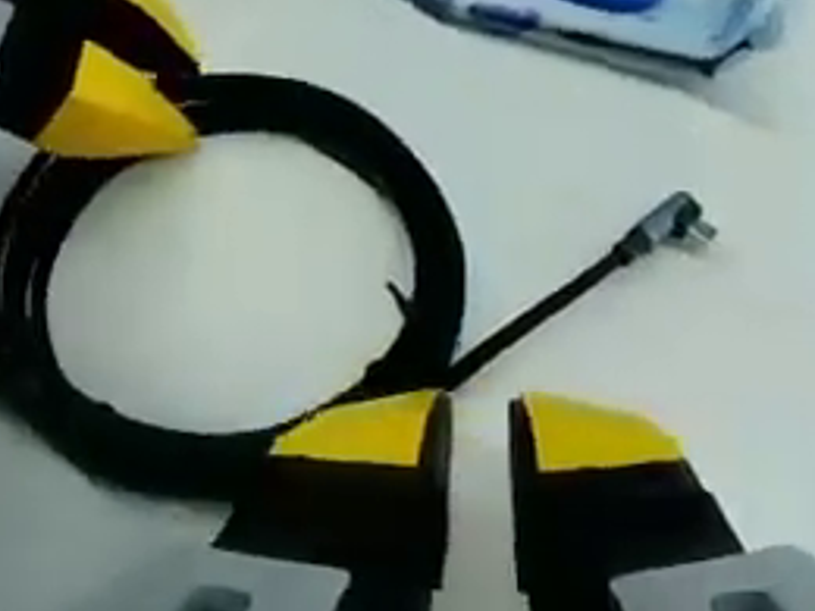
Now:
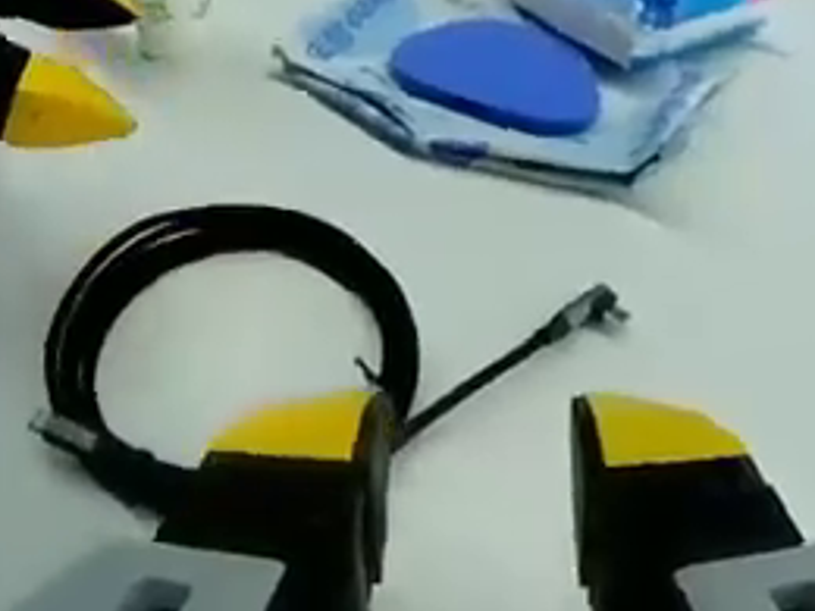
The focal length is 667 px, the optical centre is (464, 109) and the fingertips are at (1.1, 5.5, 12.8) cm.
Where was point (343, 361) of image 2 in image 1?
[371, 285]
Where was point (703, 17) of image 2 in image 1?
out of view
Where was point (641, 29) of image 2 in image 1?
out of view
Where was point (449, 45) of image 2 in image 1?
out of view
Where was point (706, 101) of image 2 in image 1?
out of view
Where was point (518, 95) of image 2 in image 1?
out of view
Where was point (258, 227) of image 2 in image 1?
[264, 103]
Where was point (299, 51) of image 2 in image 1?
out of view
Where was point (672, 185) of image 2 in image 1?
[750, 77]
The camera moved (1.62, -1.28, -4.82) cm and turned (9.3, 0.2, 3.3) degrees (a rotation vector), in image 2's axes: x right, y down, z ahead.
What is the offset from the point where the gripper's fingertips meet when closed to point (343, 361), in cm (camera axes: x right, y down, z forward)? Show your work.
Match in image 1: (371, 285)
Lens distortion: too large to triangulate
Depth ≈ 20.4 cm
Right of the camera ≈ -4.0 cm
Down from the camera ≈ 8.3 cm
Offset = (right, down, depth) - fingertips = (-4.0, 8.3, 20.4) - (1.1, 5.5, 12.8) = (-5.1, 2.8, 7.6) cm
Between the fingers? no
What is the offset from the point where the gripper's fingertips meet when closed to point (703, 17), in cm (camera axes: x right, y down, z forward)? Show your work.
Match in image 1: out of view, so can't triangulate
Depth ≈ 34.5 cm
Right of the camera ≈ 13.1 cm
Down from the camera ≈ -5.0 cm
Offset = (right, down, depth) - fingertips = (13.1, -5.0, 34.5) - (1.1, 5.5, 12.8) = (12.0, -10.5, 21.7) cm
Between the fingers? no
